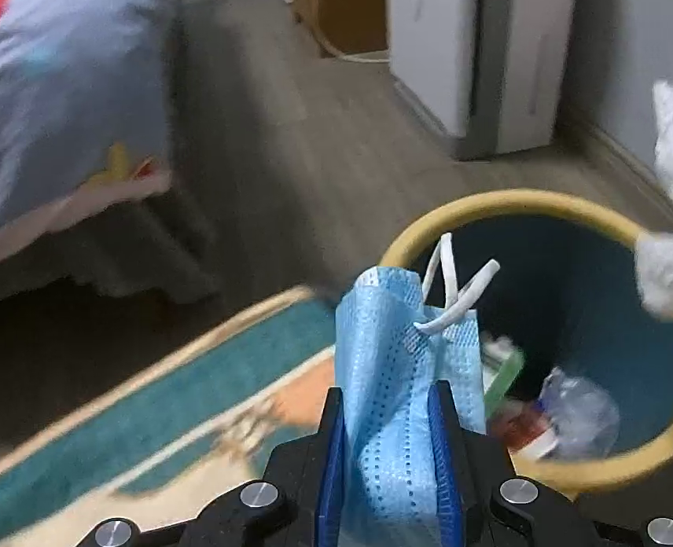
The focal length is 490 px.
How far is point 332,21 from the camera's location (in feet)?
4.104

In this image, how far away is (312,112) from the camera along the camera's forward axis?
42.78 inches

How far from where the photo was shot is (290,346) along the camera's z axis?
0.341 meters

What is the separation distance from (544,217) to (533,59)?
53.8 centimetres

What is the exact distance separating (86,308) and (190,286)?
229mm

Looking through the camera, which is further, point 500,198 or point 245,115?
point 245,115

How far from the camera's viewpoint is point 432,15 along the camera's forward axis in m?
0.793

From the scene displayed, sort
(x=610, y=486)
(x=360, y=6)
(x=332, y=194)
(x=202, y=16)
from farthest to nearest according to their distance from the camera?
(x=202, y=16), (x=360, y=6), (x=332, y=194), (x=610, y=486)

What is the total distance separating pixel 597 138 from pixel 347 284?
578 mm

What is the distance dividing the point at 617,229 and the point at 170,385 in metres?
0.377

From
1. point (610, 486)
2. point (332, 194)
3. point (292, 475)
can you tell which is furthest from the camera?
point (332, 194)

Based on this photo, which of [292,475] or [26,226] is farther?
[26,226]

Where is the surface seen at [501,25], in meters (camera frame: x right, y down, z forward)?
(0.268, -0.424, 0.709)

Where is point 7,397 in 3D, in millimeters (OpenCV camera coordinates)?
(-515, 184, 606)

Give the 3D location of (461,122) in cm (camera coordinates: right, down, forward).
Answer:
(22.7, -28.2, 84.5)

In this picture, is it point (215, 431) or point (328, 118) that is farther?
point (328, 118)

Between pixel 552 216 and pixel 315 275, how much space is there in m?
0.401

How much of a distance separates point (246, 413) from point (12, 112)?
1.124 feet

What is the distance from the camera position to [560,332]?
1.517 ft

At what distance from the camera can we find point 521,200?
1.274 ft

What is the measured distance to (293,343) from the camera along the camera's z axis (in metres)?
0.342

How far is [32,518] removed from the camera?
0.855 ft

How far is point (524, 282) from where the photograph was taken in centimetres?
43.4
